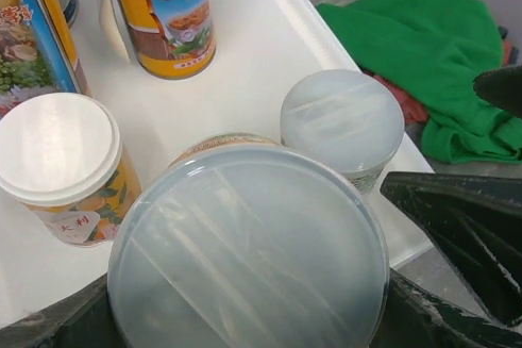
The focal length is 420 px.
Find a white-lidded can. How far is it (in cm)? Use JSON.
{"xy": [341, 118], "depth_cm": 22.2}
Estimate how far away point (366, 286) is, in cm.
11.1
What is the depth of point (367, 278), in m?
0.111
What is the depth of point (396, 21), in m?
0.703
